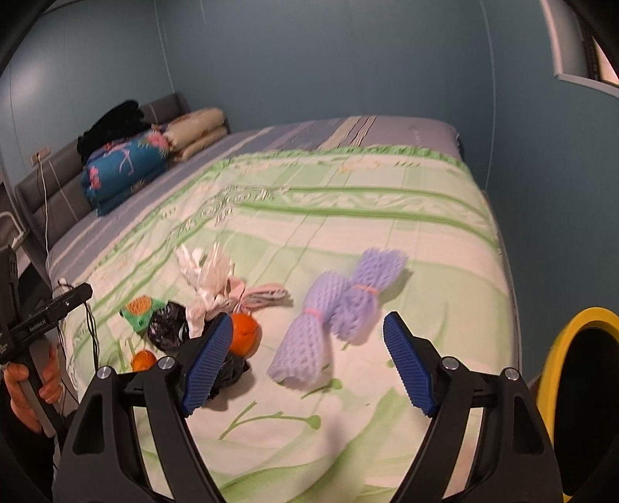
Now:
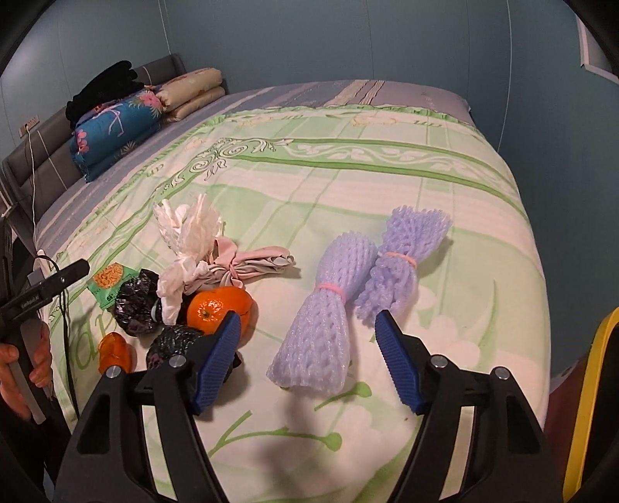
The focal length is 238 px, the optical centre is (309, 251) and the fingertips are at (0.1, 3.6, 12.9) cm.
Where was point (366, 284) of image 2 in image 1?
[336, 308]
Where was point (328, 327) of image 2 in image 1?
[307, 338]
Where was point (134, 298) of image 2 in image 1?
[165, 323]
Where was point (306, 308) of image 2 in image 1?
[293, 325]
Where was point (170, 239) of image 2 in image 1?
[190, 277]
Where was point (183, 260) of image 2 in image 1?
[204, 294]
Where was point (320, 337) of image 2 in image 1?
[302, 344]
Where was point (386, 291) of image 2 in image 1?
[349, 313]
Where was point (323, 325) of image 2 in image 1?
[304, 337]
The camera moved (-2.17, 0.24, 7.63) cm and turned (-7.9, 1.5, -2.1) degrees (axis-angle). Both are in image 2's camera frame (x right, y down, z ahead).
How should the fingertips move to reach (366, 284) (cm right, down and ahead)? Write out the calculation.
In image 1: (336, 308)
Lens distortion: small
Corrected for the turn = (336, 308) rotated by (7.9, -1.5, 2.1) degrees = (328, 275)
Disparity in x = 328 - 366 = -38 px
Pixels from centre = 328 - 309 = 19 px
Depth = (focal length · move right - pixels from centre · move ahead) / disparity = (238 · (-2.17) - 19 · 7.63) / (-38) = (-516.46 - 144.97) / (-38) = -661.43 / (-38) = 17.4 cm
Right of the camera = (x - centre x) · depth / focal length = (366 - 309) · 17.4 / 238 = 4.2 cm
Down from the camera = (y - centre y) · depth / focal length = (284 - 251) · 17.4 / 238 = 2.4 cm
Offset = (right, down, depth) - fingertips = (4.2, 2.4, 17.4) - (0.1, 3.6, 12.9) = (4.1, -1.2, 4.5) cm
Between the fingers? no
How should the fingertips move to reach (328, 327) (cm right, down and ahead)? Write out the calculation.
In image 1: (307, 338)
Lens distortion: small
Corrected for the turn = (307, 338) rotated by (7.9, -1.5, 2.1) degrees = (298, 302)
Disparity in x = 298 - 328 = -30 px
Pixels from centre = 298 - 309 = -11 px
Depth = (focal length · move right - pixels from centre · move ahead) / disparity = (238 · (-2.17) - (-11) · 7.63) / (-30) = (-516.46 - (-83.93)) / (-30) = -432.53 / (-30) = 14.4 cm
Right of the camera ≈ 1.2 cm
Down from the camera ≈ 4.8 cm
Offset = (right, down, depth) - fingertips = (1.2, 4.8, 14.4) - (0.1, 3.6, 12.9) = (1.1, 1.2, 1.5) cm
Between the fingers? maybe
